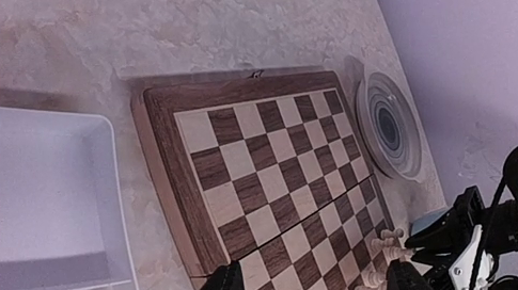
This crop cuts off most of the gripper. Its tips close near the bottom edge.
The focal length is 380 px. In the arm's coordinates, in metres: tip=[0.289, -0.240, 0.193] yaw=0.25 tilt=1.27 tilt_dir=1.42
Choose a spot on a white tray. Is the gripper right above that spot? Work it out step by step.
White tray: pixel (46, 235)
Where the gripper would land: (91, 286)
Error right in the picture ≈ -0.035 m
Error up in the picture ≈ 0.024 m
Picture right, in the arm's axes = (cos(yaw), sin(yaw)) = (cos(0.25), sin(0.25)) = (0.969, 0.247)
Picture up, in the arm's axes = (-sin(yaw), cos(yaw)) = (-0.247, 0.969)
Move = error right * picture right + error up * picture up = -0.035 * (0.969, 0.247) + 0.024 * (-0.247, 0.969) = (-0.040, 0.015) m
Target = tip + move = (0.289, -0.240) + (-0.040, 0.015) = (0.249, -0.225) m
Distance to move = sqrt((-0.040)^2 + 0.015^2) = 0.043 m
Lined up (within 0.02 m)? 0.043 >= 0.02, so no
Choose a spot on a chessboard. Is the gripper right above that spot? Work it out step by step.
Chessboard: pixel (267, 184)
Where the gripper would land: (91, 286)
Error right in the picture ≈ 0.130 m
Error up in the picture ≈ 0.110 m
Picture right, in the arm's axes = (cos(yaw), sin(yaw)) = (cos(0.25), sin(0.25)) = (0.969, 0.247)
Picture up, in the arm's axes = (-sin(yaw), cos(yaw)) = (-0.247, 0.969)
Move = error right * picture right + error up * picture up = 0.130 * (0.969, 0.247) + 0.110 * (-0.247, 0.969) = (0.099, 0.139) m
Target = tip + move = (0.289, -0.240) + (0.099, 0.139) = (0.388, -0.101) m
Distance to move = sqrt(0.099^2 + 0.139^2) = 0.171 m
Lined up (within 0.02 m)? 0.171 >= 0.02, so no
